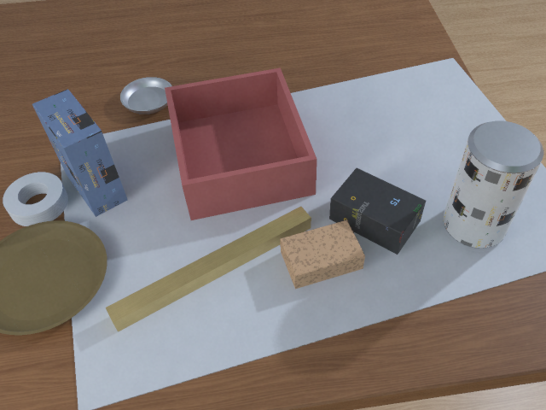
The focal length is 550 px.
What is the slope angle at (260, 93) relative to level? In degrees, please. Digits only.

90

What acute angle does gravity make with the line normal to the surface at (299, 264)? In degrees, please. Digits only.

0

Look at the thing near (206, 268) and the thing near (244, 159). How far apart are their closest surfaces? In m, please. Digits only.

0.026

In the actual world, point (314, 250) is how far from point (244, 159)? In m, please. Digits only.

0.164

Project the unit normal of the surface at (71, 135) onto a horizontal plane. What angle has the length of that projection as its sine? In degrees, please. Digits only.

0

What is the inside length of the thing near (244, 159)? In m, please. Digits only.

0.147

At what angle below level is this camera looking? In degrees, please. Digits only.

51

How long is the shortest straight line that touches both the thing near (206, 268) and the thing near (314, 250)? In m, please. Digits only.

0.008

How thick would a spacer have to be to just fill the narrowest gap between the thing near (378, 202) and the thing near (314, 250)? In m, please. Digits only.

0.007

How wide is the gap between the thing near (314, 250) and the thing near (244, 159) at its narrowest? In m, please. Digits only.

0.061

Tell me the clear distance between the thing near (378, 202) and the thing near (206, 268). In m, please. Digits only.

0.023

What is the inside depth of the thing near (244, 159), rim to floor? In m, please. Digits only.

0.051

